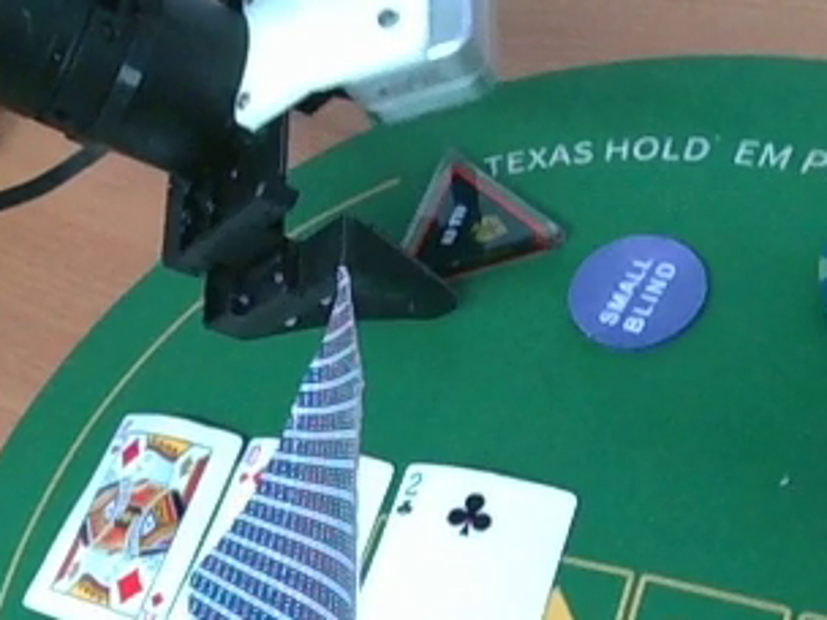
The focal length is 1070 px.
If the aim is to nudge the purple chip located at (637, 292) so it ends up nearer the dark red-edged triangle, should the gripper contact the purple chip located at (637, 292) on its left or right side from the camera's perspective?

right

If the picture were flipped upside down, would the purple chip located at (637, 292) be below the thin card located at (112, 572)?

yes

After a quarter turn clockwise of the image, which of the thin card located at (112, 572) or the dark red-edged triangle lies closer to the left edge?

the thin card

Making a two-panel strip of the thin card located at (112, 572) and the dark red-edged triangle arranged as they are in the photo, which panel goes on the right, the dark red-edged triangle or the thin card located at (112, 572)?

the dark red-edged triangle

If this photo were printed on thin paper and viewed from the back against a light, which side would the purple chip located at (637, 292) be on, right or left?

left

